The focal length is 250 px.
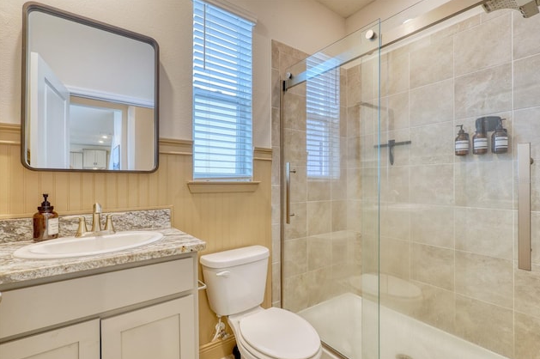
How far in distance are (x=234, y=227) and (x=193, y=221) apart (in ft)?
0.95

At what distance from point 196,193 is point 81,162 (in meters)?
0.59

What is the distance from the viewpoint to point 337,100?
1955 mm

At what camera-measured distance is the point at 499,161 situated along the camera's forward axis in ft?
4.98

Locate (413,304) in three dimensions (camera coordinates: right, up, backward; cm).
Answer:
(106, -93, -185)

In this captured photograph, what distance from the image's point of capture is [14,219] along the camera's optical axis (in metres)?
1.06

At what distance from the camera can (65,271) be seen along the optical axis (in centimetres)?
77

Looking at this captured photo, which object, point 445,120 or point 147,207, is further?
point 445,120

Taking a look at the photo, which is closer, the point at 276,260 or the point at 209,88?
the point at 209,88

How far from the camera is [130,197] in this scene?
133 cm

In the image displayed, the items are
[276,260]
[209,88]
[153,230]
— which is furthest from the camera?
[276,260]

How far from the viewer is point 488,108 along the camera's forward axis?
5.09ft

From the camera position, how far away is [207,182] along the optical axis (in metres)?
1.57

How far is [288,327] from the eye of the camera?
1339 mm

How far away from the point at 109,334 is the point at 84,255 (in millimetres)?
288

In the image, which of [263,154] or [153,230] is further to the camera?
[263,154]

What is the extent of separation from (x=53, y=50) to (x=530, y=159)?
2494 mm

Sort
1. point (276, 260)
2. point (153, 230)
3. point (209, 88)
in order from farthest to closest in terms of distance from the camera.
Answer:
1. point (276, 260)
2. point (209, 88)
3. point (153, 230)

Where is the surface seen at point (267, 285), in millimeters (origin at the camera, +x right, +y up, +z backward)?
(-18, -792, -1869)

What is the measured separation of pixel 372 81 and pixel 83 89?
168 cm

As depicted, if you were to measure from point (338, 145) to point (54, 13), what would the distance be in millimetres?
1786

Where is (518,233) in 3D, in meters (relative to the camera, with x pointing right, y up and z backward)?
(1.40, -0.30, -1.40)

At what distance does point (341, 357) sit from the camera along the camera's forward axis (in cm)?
164
